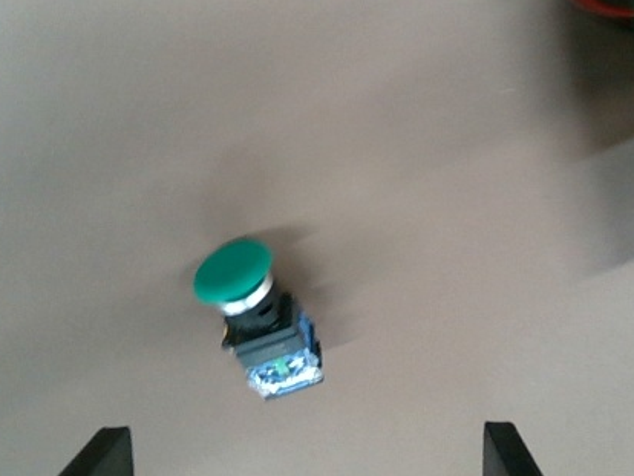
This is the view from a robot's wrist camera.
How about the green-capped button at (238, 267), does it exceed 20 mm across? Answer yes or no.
Yes.
